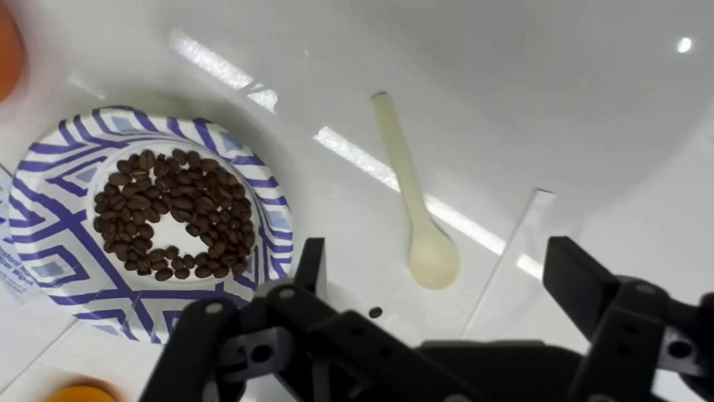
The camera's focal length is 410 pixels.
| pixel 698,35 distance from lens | 25 centimeters. |
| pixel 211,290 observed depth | 28 centimeters. |
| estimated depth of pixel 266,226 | 25 centimeters. |
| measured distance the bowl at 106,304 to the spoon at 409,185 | 20 centimeters. |
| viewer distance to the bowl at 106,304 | 25 centimeters. |
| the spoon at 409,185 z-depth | 28 centimeters. |
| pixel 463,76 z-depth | 25 centimeters. |
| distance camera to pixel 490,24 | 24 centimeters. |
